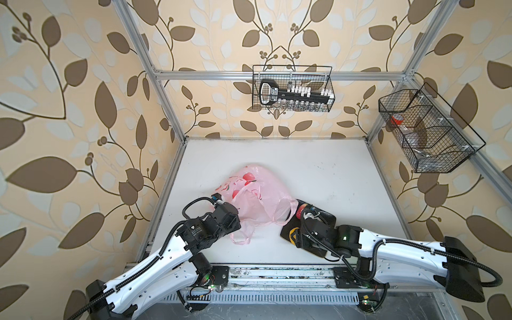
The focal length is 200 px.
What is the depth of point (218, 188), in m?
0.932
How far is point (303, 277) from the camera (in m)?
0.761
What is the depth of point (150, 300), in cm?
50.7
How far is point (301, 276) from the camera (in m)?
0.762
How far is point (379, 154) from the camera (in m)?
1.195
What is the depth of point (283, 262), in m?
0.791
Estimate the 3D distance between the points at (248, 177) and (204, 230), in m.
0.429
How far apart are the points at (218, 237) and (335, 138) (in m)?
0.965
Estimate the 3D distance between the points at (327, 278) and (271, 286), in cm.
21.9
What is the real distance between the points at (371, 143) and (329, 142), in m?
0.279
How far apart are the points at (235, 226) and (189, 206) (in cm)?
22.5
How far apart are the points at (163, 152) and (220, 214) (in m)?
0.678
